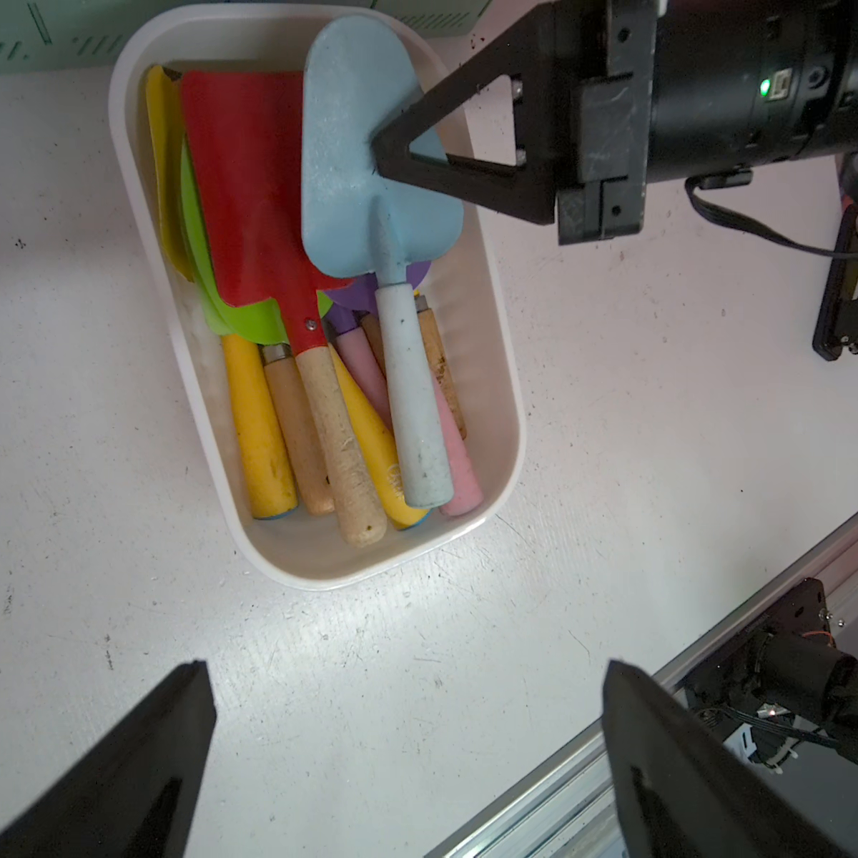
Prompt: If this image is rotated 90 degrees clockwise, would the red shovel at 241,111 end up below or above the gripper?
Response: Above

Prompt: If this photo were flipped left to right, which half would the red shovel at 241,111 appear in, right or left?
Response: Right

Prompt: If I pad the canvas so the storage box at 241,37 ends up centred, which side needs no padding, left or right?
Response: Right

